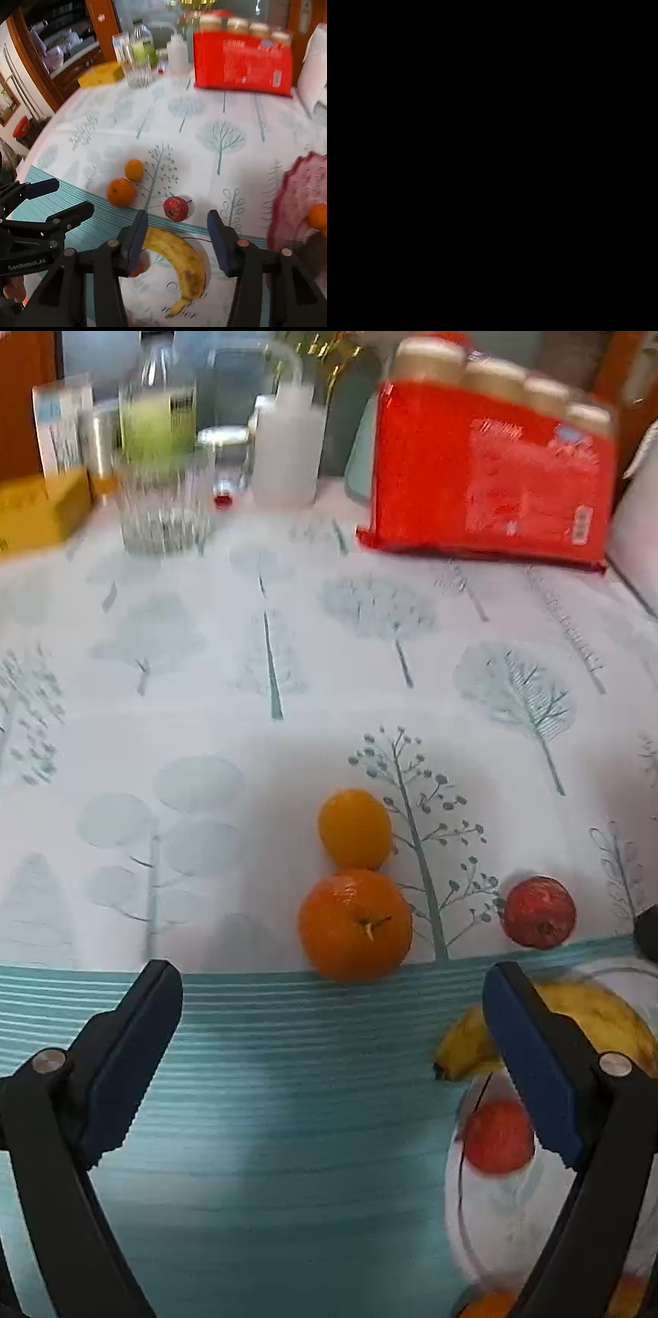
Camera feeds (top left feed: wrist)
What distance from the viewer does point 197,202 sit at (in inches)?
8.69

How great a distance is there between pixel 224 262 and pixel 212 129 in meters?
0.260

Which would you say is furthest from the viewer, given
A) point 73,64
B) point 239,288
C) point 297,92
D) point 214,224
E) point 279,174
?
point 73,64

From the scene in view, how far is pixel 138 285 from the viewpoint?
16.8 cm

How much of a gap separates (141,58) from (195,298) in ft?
1.961

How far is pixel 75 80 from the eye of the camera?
112.3 centimetres

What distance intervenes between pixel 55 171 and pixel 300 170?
1.576 ft

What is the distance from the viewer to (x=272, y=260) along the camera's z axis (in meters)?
0.054

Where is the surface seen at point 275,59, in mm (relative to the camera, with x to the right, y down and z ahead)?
(270, -271, 242)

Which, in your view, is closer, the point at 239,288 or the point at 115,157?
the point at 239,288

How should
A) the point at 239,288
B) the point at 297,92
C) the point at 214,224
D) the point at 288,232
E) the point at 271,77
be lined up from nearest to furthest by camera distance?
1. the point at 239,288
2. the point at 214,224
3. the point at 288,232
4. the point at 271,77
5. the point at 297,92

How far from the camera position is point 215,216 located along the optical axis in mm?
99

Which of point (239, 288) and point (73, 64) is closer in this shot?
point (239, 288)

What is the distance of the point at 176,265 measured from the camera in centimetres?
15.6

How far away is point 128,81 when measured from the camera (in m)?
0.404

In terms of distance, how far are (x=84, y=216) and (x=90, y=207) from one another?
1.1cm

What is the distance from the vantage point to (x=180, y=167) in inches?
10.05

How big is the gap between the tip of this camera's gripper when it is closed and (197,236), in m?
0.096

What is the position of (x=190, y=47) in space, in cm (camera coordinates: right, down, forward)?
(7.0, -35.4, 36.0)

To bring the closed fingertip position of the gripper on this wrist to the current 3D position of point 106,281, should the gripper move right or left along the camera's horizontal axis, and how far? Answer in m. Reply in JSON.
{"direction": "left", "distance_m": 0.039}

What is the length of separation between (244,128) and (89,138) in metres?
0.349

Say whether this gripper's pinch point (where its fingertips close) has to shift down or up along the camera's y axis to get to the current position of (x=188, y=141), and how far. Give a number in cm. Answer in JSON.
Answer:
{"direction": "up", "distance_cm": 8.5}

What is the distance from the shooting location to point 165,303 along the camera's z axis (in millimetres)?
150

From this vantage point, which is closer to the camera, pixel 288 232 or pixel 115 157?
pixel 288 232

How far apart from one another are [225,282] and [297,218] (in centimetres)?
15.1

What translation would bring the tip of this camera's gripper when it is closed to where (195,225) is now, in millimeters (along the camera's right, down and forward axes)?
(33, 44, 78)

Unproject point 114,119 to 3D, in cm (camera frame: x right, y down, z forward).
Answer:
(-11.8, -10.8, 35.0)
